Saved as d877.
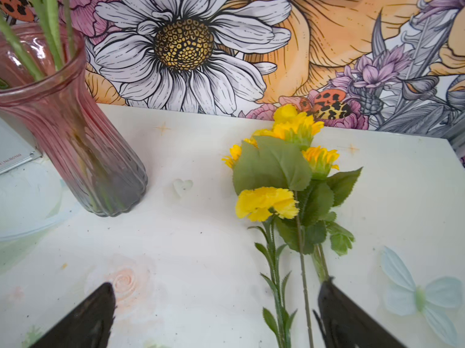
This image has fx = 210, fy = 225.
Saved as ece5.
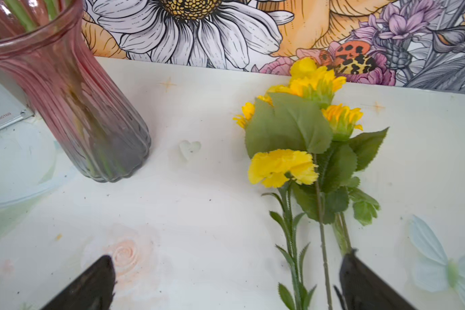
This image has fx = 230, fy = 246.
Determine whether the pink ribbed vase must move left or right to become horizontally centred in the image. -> Right
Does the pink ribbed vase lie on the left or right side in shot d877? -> Left
